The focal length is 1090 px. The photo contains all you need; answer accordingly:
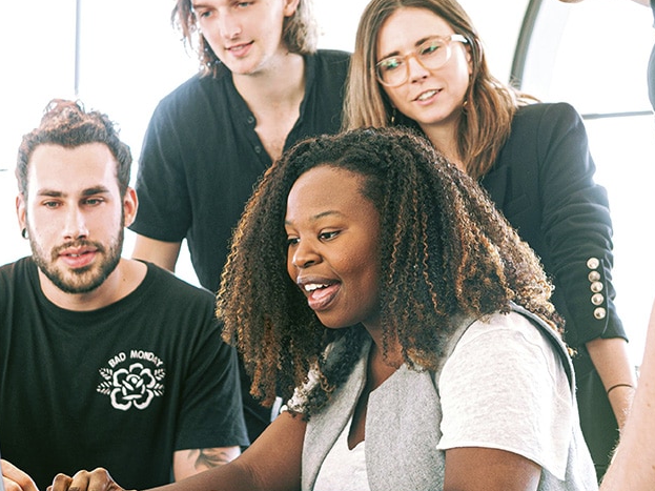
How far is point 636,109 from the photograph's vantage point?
3960 millimetres

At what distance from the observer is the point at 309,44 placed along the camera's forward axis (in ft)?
8.19

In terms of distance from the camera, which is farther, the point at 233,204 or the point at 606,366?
the point at 233,204

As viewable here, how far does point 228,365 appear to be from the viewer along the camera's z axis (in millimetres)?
2191

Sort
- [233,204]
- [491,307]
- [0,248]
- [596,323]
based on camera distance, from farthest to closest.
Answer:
[0,248] → [233,204] → [596,323] → [491,307]

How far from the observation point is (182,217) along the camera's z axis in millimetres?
2514

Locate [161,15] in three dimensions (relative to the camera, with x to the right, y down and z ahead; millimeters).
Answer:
(-909, -1261, 5932)

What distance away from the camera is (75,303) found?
2272 millimetres

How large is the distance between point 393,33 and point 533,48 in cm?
190

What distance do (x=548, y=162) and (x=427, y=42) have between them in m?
0.34

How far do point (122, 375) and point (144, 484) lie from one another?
22cm

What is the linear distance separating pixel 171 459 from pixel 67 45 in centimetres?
338

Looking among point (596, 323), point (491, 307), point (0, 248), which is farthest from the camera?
point (0, 248)

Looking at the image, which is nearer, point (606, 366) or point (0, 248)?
point (606, 366)

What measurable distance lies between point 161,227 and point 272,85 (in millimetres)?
415

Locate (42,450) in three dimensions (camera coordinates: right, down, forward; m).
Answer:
(-0.57, 0.41, 2.16)

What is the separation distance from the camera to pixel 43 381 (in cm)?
221

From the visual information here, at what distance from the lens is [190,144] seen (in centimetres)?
248

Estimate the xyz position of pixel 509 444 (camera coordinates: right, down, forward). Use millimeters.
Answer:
(224, 245, 1348)

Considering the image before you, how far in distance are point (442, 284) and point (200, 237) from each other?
1.04 metres

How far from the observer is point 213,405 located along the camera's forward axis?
2130 mm

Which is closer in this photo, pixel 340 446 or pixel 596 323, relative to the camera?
pixel 340 446

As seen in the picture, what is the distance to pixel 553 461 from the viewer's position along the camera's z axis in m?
1.39
